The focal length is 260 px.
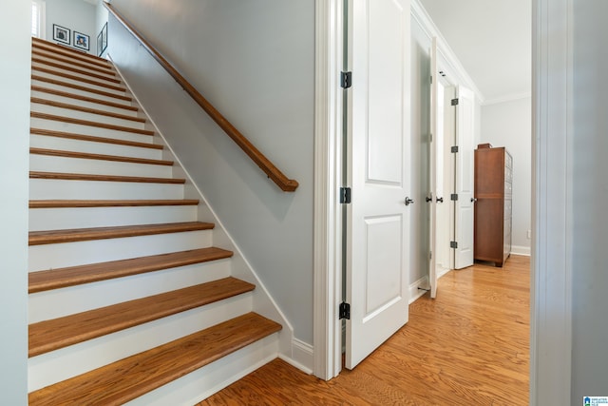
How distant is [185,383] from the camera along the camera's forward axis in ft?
3.61

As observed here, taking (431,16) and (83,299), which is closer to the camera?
(83,299)

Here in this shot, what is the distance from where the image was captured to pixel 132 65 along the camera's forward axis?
321cm

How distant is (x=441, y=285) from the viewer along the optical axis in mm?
2693

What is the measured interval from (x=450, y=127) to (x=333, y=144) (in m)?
2.67

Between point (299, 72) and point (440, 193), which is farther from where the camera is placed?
point (440, 193)

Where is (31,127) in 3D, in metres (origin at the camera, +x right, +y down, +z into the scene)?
(-1.96, -0.54, 1.90)

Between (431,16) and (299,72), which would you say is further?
(431,16)

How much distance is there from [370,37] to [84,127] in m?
2.39

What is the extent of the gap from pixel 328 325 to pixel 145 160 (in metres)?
2.01

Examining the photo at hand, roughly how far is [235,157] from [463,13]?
98.5 inches

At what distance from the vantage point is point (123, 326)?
1101 mm

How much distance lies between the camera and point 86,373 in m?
1.04

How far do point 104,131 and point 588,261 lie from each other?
10.3 ft

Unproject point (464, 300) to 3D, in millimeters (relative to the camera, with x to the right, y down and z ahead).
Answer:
(1380, 843, 2271)

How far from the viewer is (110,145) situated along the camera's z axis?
2230 millimetres

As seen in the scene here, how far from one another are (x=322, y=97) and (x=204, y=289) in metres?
1.23

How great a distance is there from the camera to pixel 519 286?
2.64m

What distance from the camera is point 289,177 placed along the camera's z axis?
1.44 meters

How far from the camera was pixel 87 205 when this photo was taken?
1.57 metres

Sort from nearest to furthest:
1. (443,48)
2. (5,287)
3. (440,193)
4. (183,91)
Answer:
(5,287), (183,91), (443,48), (440,193)

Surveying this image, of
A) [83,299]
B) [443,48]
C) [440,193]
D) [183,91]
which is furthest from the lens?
[440,193]

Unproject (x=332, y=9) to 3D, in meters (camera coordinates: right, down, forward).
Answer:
(0.14, -0.93, 1.26)
